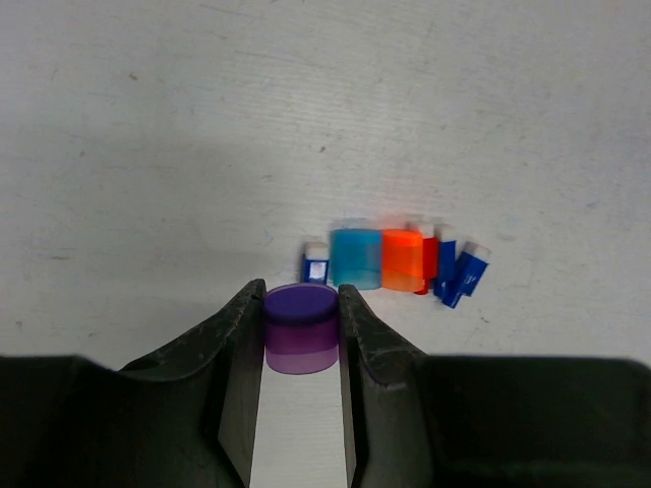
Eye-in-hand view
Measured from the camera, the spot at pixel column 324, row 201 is 21 cm away.
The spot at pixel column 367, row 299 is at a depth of 23 cm.
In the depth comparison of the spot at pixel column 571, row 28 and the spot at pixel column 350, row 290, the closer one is the spot at pixel column 350, row 290.
